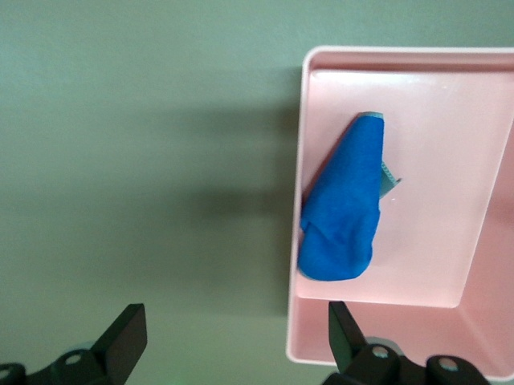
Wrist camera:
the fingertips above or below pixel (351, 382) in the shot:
above
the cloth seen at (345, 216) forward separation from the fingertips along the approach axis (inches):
7.3
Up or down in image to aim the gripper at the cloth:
up
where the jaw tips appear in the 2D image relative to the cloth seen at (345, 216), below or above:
below
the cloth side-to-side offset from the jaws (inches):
4.3 right
